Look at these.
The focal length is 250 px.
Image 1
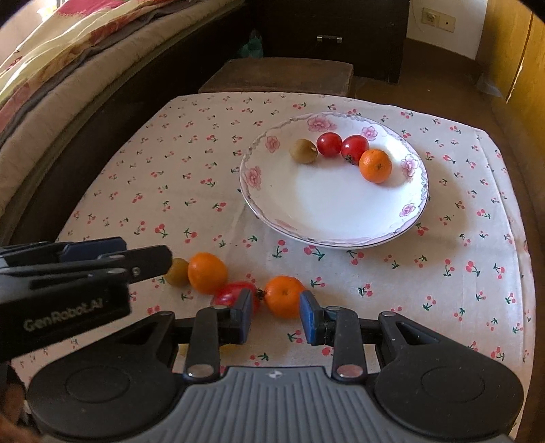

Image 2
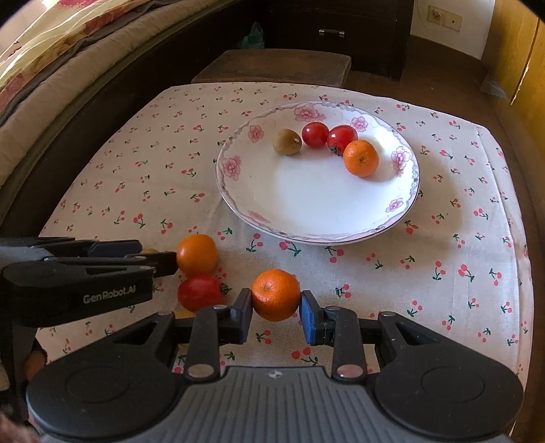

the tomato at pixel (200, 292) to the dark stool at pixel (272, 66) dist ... 40.9 cm
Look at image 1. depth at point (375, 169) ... 22.8 cm
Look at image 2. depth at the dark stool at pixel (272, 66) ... 38.6 cm
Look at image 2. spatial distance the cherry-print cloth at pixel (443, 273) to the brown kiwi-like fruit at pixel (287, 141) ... 19.1 cm
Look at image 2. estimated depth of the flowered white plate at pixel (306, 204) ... 22.4 cm
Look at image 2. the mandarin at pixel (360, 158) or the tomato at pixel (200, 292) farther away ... The mandarin
